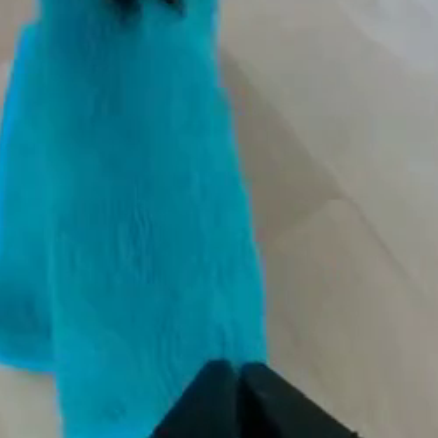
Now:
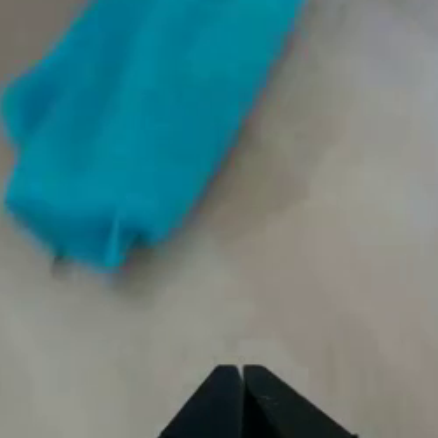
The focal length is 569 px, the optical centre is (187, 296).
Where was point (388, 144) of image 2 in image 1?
out of view
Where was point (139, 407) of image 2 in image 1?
out of view
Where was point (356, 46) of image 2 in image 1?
[396, 7]
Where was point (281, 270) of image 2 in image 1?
[303, 294]
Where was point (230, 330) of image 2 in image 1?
hidden
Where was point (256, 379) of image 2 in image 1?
on the gripper
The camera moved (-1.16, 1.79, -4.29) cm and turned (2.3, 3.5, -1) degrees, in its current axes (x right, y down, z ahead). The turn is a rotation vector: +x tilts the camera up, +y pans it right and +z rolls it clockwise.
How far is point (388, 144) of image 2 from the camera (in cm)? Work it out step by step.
Match in image 1: out of view, so can't triangulate
Estimated depth ≈ 24.6 cm
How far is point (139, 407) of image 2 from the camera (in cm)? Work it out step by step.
Match in image 1: out of view, so can't triangulate
Estimated depth ≈ 21.8 cm
